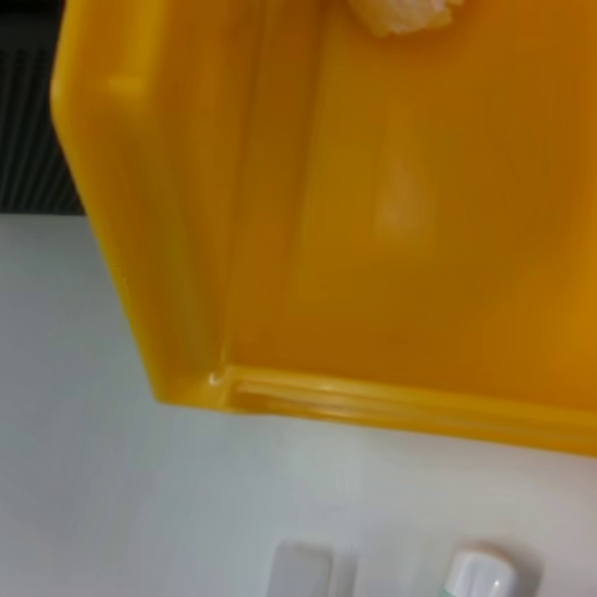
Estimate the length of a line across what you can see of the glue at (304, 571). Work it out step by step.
Actual size ≈ 1.5 cm
Endpoints: (271, 568), (330, 574)
Size in the image = √((330 − 271)² + (574 − 568)²) = 59 px
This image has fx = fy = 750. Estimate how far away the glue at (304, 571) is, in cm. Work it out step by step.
Distance from the camera = focal length × actual size / size in the image = 750 × 1.5 / 59 = 19.1 cm
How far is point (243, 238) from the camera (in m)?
0.148
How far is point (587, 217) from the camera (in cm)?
19.7
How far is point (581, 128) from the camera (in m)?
0.201
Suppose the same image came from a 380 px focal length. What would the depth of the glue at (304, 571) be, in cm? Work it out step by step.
Distance from the camera = focal length × actual size / size in the image = 380 × 1.5 / 59 = 9.7 cm
